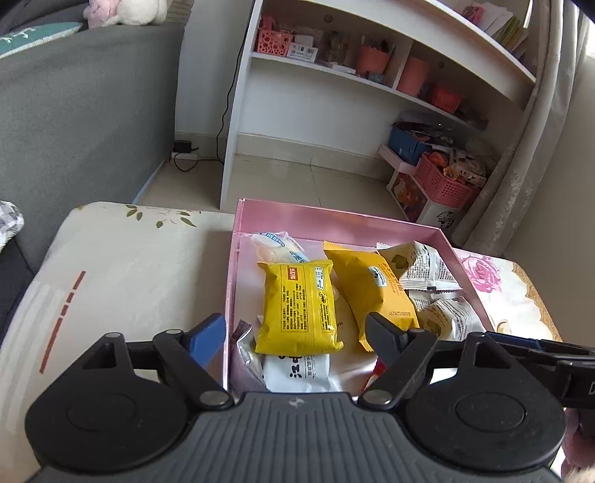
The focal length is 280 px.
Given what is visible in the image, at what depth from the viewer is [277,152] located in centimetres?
111.5

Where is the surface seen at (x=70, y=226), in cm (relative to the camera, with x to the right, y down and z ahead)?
(-26.0, -3.2, 24.1)

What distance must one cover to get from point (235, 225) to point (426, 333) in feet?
0.618

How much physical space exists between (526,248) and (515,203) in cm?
19.3

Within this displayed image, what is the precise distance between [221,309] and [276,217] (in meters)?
0.116

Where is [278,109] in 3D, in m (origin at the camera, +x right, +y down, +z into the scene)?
(-0.067, -0.568, 0.987)

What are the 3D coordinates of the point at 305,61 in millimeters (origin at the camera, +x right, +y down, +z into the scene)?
(32, -609, 729)

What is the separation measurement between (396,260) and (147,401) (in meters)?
0.259

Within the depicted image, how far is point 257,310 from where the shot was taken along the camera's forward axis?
23.7 cm

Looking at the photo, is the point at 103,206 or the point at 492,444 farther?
the point at 103,206

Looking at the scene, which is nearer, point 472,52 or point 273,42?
point 472,52

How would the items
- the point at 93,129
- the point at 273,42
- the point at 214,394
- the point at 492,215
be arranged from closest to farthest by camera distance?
the point at 214,394
the point at 93,129
the point at 273,42
the point at 492,215

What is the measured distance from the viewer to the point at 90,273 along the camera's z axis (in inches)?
8.26

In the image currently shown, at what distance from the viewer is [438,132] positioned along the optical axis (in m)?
0.917

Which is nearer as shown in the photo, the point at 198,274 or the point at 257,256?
the point at 198,274

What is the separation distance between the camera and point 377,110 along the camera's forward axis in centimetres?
101.0

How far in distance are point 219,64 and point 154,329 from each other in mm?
948

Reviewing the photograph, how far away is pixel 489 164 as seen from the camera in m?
0.796

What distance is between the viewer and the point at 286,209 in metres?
0.288

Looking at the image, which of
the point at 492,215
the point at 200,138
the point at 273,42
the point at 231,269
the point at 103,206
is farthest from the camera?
the point at 200,138

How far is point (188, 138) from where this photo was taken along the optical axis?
0.956m

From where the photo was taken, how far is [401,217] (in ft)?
3.446

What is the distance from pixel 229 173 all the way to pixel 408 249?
62.3 cm
